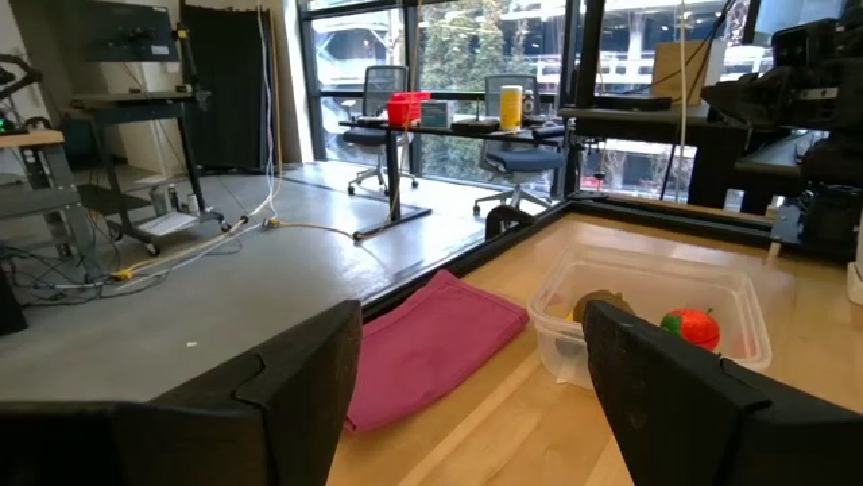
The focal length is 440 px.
The range from the camera to the small red green-topped fruit at (691, 323) is 36.9 centimetres.
Lining up the fingers on the small red green-topped fruit at (691, 323) means moving them 20.7 centimetres right and 13.1 centimetres down.
